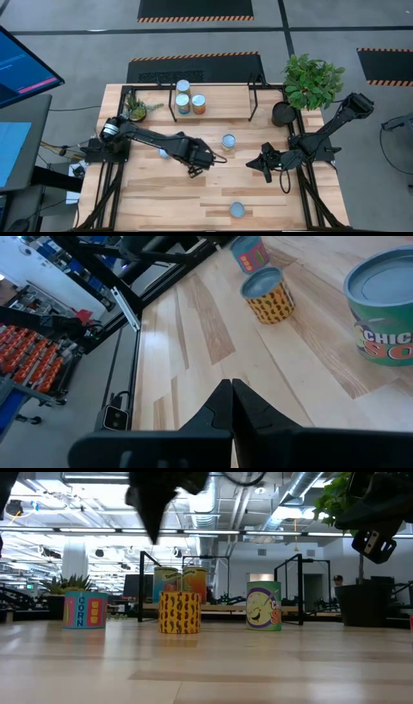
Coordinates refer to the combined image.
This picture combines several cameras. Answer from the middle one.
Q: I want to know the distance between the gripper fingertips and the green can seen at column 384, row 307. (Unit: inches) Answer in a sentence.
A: The distance separating the green can seen at column 384, row 307 from the fingertips is 5.3 in.
